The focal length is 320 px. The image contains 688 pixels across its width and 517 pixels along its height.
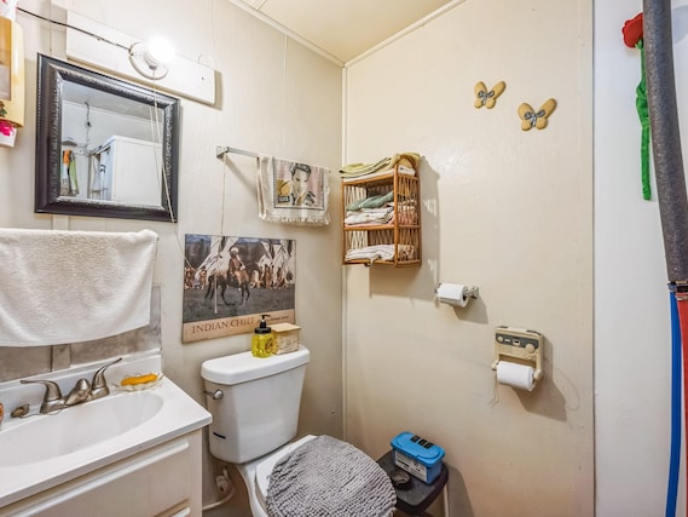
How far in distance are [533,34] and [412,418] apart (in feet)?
5.24

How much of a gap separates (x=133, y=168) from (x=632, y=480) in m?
1.86

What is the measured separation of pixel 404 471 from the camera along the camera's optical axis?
126cm

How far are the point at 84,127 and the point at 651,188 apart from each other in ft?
5.63

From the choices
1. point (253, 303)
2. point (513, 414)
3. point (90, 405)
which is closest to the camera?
point (90, 405)

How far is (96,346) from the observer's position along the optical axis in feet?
3.42

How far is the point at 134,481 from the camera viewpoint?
76 cm

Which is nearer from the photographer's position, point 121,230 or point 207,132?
point 121,230

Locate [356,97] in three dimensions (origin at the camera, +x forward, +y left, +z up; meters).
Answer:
(1.71, -0.07, 0.87)

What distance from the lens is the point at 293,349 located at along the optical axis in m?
1.34

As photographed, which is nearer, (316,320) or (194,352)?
(194,352)

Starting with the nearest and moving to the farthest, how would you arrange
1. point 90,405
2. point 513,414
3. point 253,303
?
point 90,405 < point 513,414 < point 253,303

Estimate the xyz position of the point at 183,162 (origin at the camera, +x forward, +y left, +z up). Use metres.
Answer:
(1.21, 0.61, 0.36)

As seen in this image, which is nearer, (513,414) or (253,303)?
(513,414)

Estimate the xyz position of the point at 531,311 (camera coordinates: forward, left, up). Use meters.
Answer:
(1.11, -0.67, -0.19)

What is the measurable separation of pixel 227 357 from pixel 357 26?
5.15 feet

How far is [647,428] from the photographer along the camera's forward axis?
910 mm

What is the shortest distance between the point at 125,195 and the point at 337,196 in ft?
3.14

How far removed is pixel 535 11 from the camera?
1.10m

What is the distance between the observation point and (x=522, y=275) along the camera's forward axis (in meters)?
1.13

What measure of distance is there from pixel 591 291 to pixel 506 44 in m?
0.93

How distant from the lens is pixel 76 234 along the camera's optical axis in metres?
0.93

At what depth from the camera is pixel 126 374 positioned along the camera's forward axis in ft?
3.56
